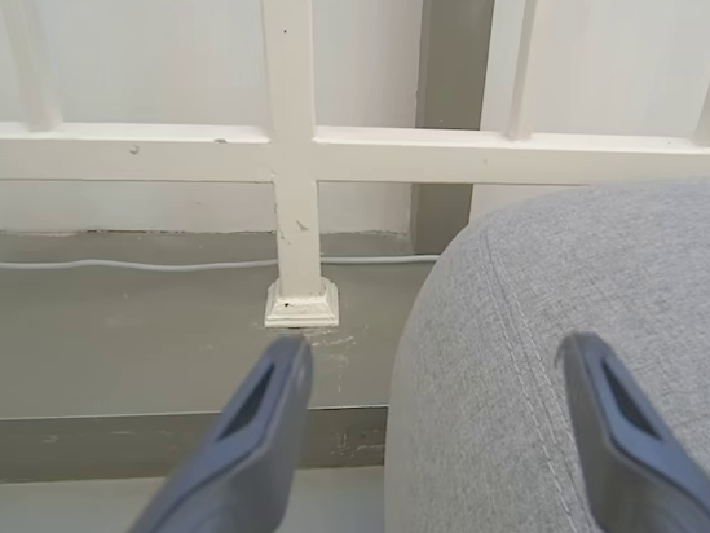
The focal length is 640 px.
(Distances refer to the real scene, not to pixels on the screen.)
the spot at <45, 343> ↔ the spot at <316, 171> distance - 0.30 meters.
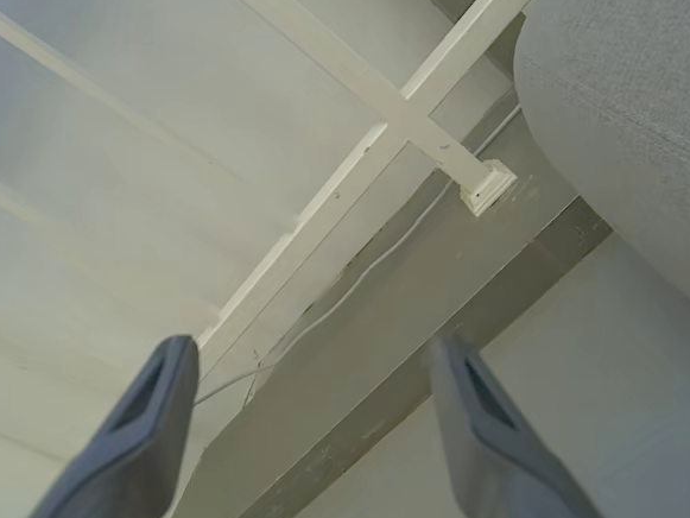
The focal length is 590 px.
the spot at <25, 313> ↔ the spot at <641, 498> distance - 0.95 meters.
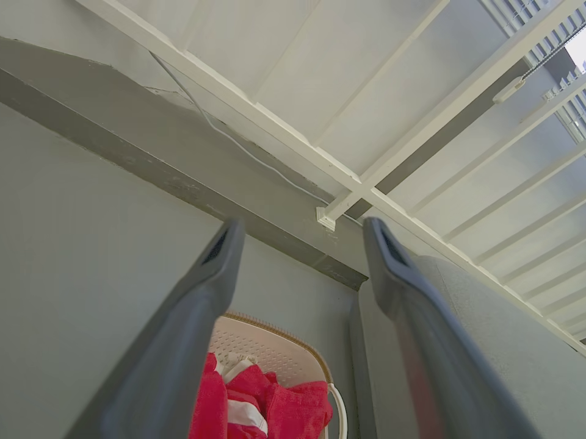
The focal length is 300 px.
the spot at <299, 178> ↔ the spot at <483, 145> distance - 0.63 meters.
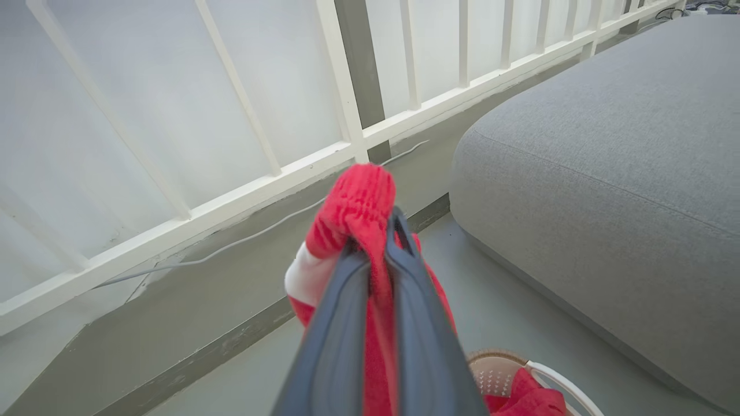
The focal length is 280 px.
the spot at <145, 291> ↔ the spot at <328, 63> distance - 0.69 meters.
